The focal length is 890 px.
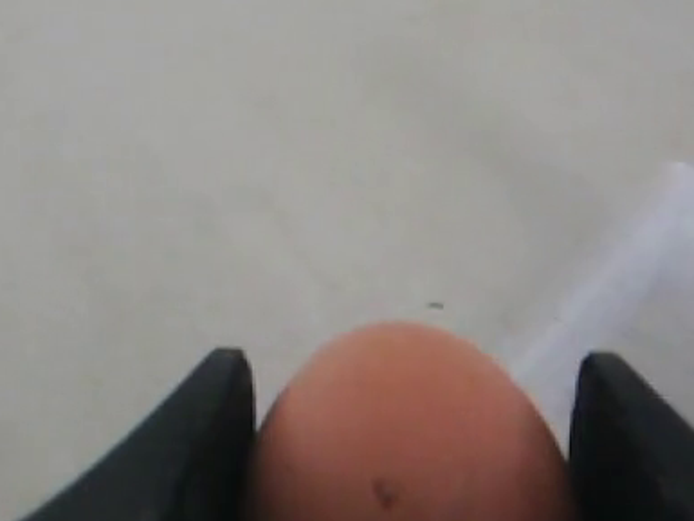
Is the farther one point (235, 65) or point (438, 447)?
point (235, 65)

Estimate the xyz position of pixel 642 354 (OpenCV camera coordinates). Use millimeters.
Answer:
(106, 34, 316)

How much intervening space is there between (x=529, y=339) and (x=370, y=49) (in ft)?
0.547

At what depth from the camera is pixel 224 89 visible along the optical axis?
1.389 ft

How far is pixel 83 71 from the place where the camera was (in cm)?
44.8

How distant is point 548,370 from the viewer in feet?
1.056

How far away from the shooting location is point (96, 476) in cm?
8.9

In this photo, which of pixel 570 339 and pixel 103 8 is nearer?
pixel 570 339

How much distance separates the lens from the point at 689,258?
1.060ft

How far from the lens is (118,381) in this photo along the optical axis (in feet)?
1.179

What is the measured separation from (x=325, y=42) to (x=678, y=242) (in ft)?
0.640

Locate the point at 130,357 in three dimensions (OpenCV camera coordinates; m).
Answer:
(-0.084, 0.037, 0.363)

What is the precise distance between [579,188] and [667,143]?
43 millimetres

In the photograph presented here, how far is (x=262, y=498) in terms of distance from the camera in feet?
0.321

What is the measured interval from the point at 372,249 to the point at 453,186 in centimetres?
4.4

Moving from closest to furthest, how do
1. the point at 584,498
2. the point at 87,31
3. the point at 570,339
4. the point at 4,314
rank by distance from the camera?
the point at 584,498
the point at 570,339
the point at 4,314
the point at 87,31

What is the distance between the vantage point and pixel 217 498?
0.339ft

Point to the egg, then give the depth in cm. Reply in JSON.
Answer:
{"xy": [408, 489], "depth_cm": 8.8}
